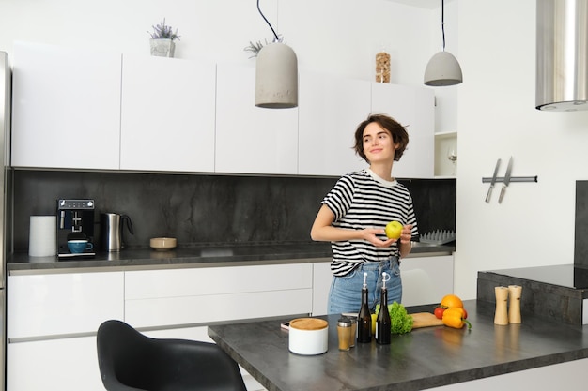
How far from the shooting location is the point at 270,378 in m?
1.38

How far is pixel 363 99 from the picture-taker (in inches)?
153

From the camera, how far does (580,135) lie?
289 cm

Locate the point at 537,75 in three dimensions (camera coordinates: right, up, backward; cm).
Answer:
(110, 54, -248)

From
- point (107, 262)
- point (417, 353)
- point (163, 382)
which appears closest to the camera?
point (417, 353)

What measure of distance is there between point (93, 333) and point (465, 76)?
9.08ft

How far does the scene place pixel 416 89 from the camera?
4102mm

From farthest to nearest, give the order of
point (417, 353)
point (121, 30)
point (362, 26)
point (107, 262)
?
point (362, 26), point (121, 30), point (107, 262), point (417, 353)

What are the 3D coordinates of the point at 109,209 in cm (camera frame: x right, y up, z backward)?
(-118, -9, -352)

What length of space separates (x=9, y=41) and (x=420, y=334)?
288 centimetres

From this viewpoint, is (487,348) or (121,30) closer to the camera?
(487,348)

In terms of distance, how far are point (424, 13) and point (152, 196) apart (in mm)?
2612

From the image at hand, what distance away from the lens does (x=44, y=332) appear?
9.19 ft

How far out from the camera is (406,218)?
2.41 m

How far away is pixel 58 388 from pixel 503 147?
2847 millimetres

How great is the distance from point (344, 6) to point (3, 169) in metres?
2.67

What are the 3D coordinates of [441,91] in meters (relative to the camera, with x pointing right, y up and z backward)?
(1.17, 0.83, -4.38)

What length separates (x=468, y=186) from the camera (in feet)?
11.9

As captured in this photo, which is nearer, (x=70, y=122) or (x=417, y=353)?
(x=417, y=353)

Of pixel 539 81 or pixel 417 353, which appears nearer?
pixel 417 353

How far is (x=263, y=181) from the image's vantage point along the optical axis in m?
3.99

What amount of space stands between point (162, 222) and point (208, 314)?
82 cm

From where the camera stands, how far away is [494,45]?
11.2 feet
